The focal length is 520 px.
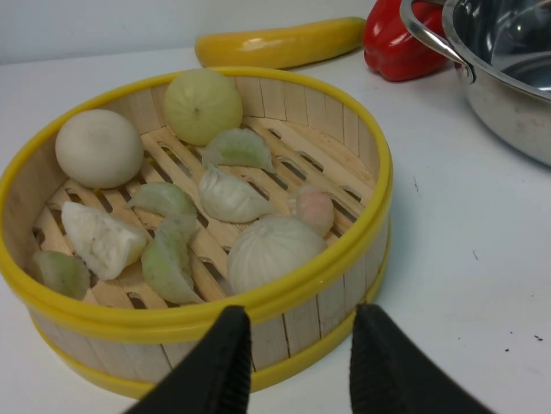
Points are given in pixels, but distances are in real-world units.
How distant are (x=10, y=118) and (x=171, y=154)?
7.75 inches

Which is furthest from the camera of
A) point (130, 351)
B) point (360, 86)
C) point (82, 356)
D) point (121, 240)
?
point (360, 86)

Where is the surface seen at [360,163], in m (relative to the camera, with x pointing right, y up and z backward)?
(0.055, 0.028, -0.338)

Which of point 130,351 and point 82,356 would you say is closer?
point 130,351

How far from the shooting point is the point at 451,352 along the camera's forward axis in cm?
26.5

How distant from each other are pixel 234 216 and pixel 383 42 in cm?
23.6

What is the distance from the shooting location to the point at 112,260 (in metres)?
0.266

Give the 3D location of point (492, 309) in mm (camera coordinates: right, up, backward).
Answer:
(120, -57, -283)

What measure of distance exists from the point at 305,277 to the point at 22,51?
0.478 metres

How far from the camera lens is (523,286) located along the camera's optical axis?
293 mm

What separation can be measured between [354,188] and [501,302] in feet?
0.348

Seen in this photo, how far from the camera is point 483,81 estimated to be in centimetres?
35.0

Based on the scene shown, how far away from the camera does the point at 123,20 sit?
538mm

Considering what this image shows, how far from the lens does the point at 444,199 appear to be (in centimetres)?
35.2

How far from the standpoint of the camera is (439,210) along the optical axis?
0.344m

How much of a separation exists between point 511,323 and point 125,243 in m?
0.208

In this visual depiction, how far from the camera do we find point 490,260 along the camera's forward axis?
30.9 cm

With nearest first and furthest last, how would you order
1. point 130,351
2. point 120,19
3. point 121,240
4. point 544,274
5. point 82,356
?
point 130,351 < point 82,356 < point 121,240 < point 544,274 < point 120,19

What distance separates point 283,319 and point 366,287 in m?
0.062

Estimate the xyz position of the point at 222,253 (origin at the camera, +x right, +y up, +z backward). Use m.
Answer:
(-0.029, -0.026, -0.286)

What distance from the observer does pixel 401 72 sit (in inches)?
17.92

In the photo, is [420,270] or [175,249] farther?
[420,270]
